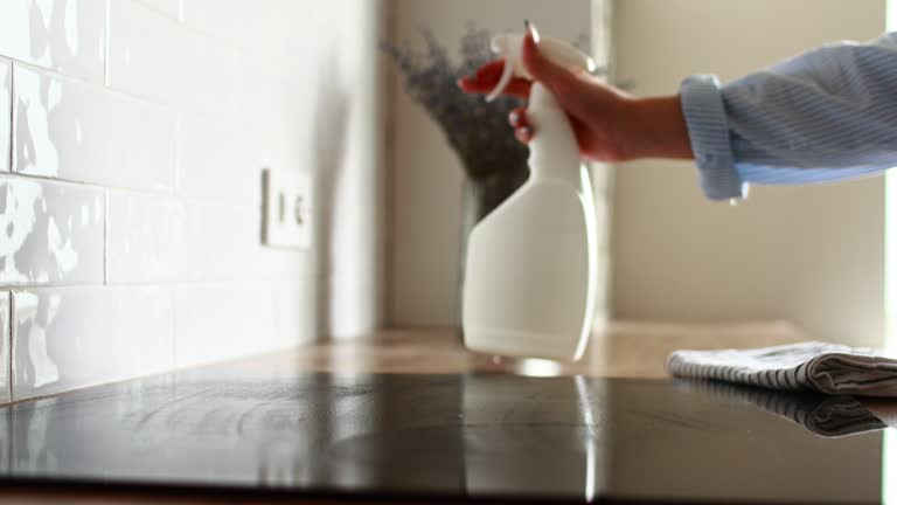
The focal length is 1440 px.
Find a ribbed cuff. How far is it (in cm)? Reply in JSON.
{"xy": [710, 138], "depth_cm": 120.4}
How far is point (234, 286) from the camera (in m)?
1.296
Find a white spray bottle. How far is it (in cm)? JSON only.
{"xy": [535, 235], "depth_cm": 116.6}
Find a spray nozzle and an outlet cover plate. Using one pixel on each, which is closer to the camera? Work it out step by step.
Spray nozzle: at (544, 47), depth ~ 121.3 cm
Outlet cover plate: at (286, 208), depth ~ 141.2 cm
Depths: 121.3 < 141.2
Closer to the camera: spray nozzle
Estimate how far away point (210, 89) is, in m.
1.246
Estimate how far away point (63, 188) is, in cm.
103.1
